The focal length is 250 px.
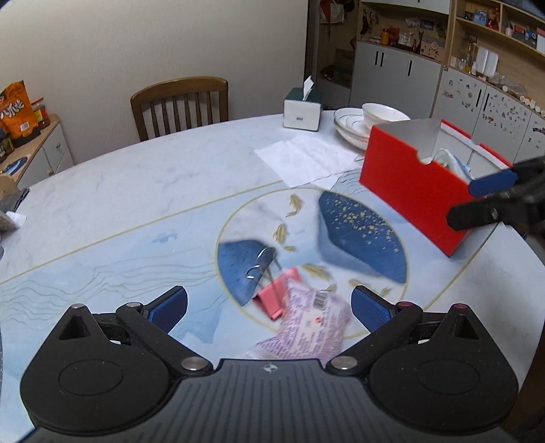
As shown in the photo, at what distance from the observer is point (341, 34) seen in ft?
7.161

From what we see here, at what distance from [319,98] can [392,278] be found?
45.6 centimetres

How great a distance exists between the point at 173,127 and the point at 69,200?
2.825ft

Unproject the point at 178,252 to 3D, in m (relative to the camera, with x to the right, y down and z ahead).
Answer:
(-0.114, 0.032, 0.305)

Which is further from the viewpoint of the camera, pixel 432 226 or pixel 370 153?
pixel 370 153

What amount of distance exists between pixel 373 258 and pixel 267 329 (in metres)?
0.162

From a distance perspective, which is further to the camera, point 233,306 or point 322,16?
point 322,16

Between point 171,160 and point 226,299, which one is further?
point 171,160

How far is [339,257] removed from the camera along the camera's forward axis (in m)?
0.305

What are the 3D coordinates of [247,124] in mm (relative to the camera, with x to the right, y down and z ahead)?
(-57, -255, 599)

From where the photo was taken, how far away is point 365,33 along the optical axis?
195.0cm

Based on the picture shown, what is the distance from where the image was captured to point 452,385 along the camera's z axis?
0.041m

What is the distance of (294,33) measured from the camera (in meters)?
1.062

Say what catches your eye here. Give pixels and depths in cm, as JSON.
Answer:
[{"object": "white tissue sheet", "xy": [307, 158], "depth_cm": 46.6}, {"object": "tissue box", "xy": [302, 109], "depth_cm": 54.4}, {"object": "pink binder clip", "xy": [273, 297], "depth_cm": 24.2}, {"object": "pinkish-purple packet", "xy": [308, 327], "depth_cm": 19.3}]

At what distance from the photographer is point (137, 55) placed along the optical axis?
2.658ft

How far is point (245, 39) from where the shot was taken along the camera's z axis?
992 mm

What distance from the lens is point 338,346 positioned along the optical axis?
7.86 inches

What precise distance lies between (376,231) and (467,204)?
0.685ft
